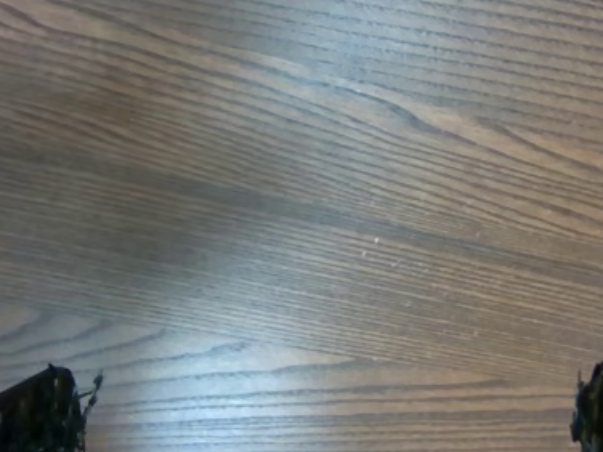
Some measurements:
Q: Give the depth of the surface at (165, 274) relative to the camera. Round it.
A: Approximately 30cm.
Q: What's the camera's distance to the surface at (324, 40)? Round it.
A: Approximately 27cm.
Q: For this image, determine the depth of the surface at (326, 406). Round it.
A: Approximately 34cm.
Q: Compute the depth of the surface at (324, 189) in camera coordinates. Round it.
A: Approximately 30cm.
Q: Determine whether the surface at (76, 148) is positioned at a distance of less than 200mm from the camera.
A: No.
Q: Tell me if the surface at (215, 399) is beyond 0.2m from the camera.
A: Yes.
